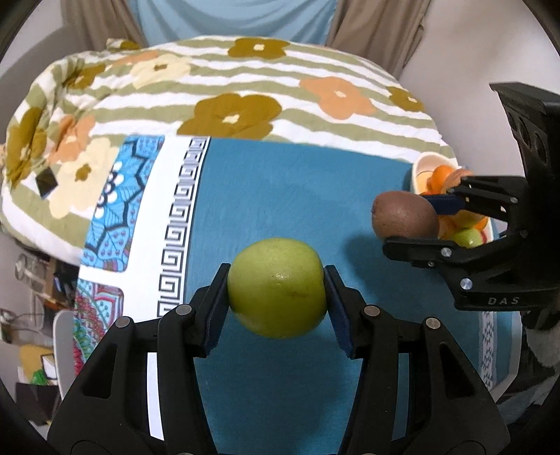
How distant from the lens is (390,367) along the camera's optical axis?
0.046m

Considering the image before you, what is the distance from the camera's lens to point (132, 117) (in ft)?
1.685

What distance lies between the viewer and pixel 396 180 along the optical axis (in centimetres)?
27.3

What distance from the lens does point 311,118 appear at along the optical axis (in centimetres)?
58.6

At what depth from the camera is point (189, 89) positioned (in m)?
0.591

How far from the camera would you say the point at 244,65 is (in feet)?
2.254

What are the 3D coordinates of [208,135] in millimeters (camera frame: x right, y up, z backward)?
(-181, 202, -508)

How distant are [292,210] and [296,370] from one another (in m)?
0.158

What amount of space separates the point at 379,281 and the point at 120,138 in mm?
690

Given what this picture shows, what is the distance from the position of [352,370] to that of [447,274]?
13.3 cm

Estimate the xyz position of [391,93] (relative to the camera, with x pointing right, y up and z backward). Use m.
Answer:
(0.514, 0.552, -0.773)

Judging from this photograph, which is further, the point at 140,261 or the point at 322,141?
the point at 322,141

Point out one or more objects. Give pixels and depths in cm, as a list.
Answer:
- blue mat [280,196]: 23.1 cm
- cream bowl [425,164]: 27.2 cm
- green apple [277,287]: 8.5 cm
- flowered striped blanket [245,87]: 60.7 cm
- kiwi [404,214]: 13.1 cm

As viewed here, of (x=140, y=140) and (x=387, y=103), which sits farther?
(x=387, y=103)

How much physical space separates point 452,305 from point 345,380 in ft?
0.575

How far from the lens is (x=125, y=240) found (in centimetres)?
17.8

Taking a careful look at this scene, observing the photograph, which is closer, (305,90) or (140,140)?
(140,140)

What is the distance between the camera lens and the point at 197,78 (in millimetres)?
625
